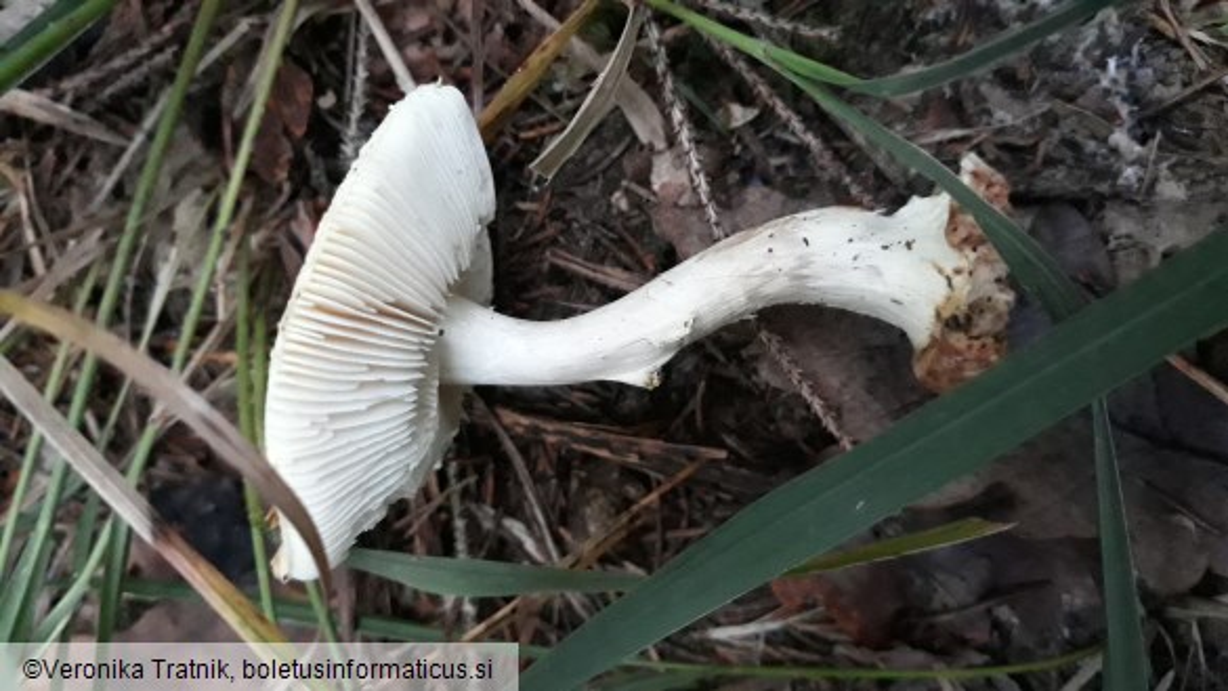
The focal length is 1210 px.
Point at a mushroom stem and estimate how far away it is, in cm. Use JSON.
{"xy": [729, 292], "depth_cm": 18.6}
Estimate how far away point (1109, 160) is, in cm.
19.2
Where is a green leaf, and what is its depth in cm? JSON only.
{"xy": [483, 576], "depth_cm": 19.0}
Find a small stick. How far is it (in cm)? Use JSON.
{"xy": [683, 127], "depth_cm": 19.5}
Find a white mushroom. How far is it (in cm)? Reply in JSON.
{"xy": [443, 332], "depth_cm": 19.0}
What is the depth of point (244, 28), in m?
0.213
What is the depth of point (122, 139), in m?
0.219
